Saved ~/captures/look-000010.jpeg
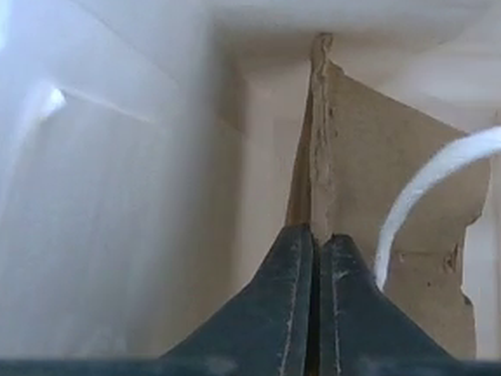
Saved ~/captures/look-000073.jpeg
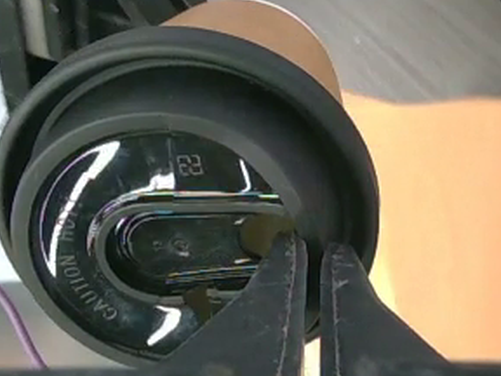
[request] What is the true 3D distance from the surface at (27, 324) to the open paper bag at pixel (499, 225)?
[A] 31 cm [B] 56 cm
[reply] [B]
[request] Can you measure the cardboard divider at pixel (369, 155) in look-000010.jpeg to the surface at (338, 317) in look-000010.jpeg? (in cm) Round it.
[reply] 3 cm
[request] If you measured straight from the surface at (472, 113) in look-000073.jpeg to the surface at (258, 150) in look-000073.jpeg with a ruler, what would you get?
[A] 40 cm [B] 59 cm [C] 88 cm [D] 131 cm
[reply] [A]
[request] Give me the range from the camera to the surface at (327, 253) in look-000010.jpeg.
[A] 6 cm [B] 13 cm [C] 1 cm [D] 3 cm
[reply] [B]
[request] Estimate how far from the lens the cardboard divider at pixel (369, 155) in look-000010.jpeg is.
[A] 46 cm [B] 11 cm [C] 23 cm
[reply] [B]
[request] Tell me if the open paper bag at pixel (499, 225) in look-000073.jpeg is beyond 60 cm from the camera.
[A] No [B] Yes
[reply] [A]
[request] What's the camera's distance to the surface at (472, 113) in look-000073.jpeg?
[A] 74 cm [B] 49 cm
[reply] [B]
